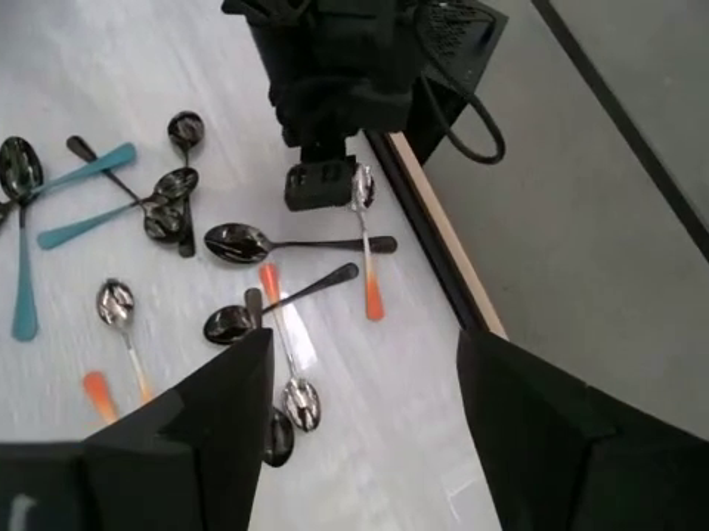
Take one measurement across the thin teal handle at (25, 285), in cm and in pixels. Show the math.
True size: about 11.1 cm
Edges: (25, 230), (25, 341)
Size in the image = 341 - 230 = 111 px
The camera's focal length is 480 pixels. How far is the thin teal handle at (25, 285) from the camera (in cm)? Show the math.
Depth = focal length * true size / size in the image = 480 * 11.1 / 111 = 48.0 cm
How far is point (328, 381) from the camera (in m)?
0.480
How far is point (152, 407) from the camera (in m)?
0.069
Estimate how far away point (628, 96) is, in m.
1.785
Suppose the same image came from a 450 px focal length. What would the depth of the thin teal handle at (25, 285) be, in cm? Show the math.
Depth = focal length * true size / size in the image = 450 * 11.1 / 111 = 45.0 cm
